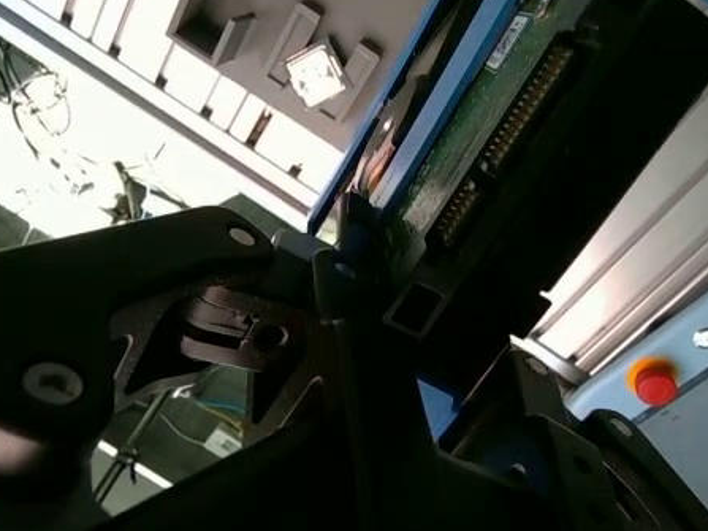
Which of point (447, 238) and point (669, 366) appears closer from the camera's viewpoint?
point (447, 238)

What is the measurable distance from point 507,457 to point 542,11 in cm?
8.3

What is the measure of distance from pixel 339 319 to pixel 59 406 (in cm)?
4.7

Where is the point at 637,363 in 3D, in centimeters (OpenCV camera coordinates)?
(21.8, 7.6, 47.6)

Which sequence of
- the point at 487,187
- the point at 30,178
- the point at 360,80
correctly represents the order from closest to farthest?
the point at 487,187
the point at 360,80
the point at 30,178

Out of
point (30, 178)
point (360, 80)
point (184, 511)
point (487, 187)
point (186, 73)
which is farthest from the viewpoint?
point (30, 178)

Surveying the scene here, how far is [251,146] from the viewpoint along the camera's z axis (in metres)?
0.490

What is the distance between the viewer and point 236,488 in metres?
0.072

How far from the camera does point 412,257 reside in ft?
0.398

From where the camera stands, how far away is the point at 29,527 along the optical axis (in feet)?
0.210

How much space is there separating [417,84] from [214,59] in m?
0.276

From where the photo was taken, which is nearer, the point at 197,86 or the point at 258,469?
the point at 258,469

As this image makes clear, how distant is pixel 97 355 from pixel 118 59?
456mm

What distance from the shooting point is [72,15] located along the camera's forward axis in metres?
0.467

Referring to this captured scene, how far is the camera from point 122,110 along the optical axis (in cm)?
49.5

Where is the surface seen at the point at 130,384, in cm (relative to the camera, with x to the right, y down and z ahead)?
(-3.6, 1.9, 9.9)

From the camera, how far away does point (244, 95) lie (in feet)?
1.547

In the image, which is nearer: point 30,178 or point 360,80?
point 360,80

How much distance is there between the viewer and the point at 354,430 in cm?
8.0

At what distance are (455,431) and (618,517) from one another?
40mm

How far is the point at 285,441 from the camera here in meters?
0.083

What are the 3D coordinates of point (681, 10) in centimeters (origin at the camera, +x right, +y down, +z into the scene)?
(5.3, -4.1, 10.3)

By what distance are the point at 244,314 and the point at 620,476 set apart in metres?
0.075
